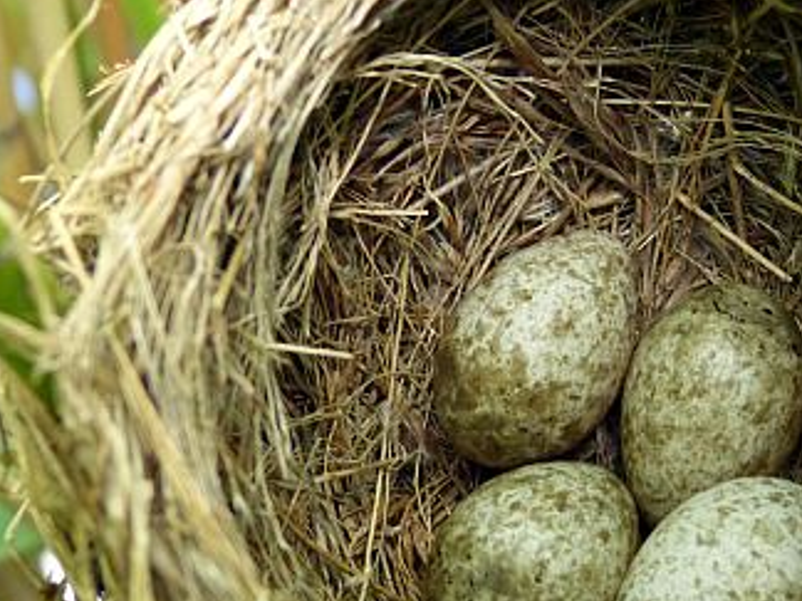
At what distance from the camera does the speckled egg at (x=538, y=349) appear? A rough figure will do. -> 20 cm.
What depth does the camera see pixel (x=142, y=387) at? A rough figure will do. -> 15 cm.
Where along the depth axis is the egg at (x=726, y=594), counting from the camera? A rough figure will do. -> 18 cm.
Checking: how far is pixel (x=483, y=570) from my camera right now? A rough figure will do. -> 19 cm.
How much distance separates the camera from pixel (x=545, y=362)? A rough figure will do. -> 20 cm.
From the camera, how far is pixel (x=451, y=87)? A rough figure will do. -> 20 cm.
dist the egg at (x=726, y=594) to the speckled egg at (x=538, y=349)? A rough figure will do. -> 3 cm.
